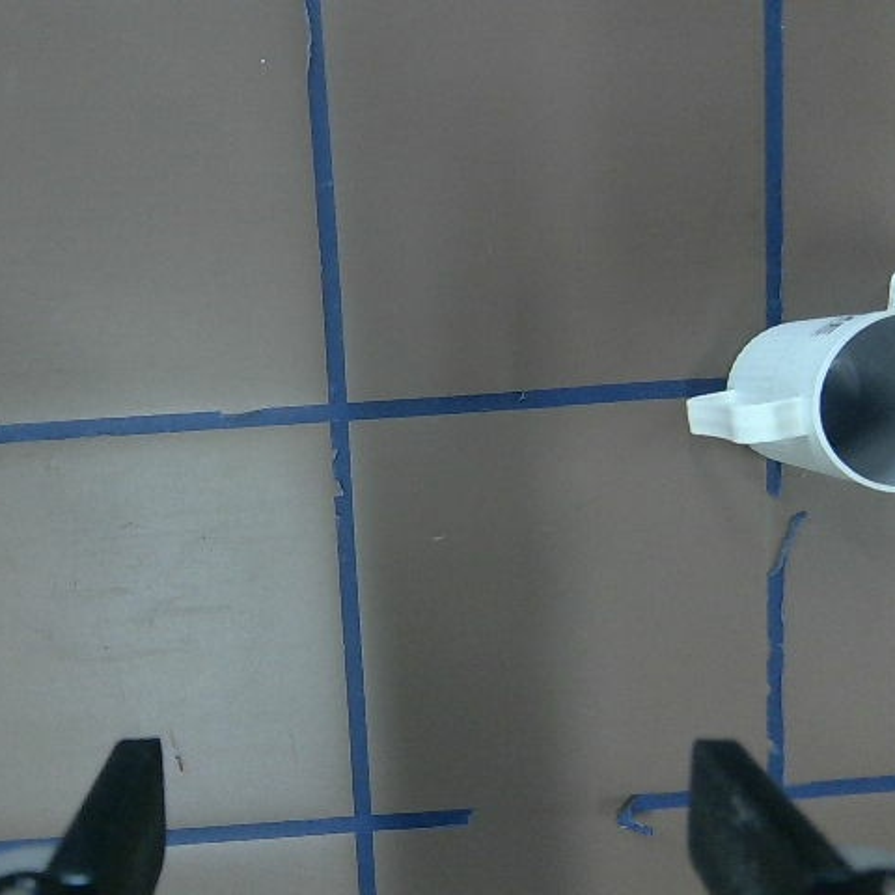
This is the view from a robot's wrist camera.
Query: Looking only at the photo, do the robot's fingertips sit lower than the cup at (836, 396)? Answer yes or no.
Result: yes
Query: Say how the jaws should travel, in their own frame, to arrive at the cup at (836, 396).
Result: right 25.1 cm; up 5.1 cm; forward 32.6 cm
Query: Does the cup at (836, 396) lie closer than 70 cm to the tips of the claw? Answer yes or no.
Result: yes
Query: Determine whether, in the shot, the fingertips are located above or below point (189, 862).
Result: above
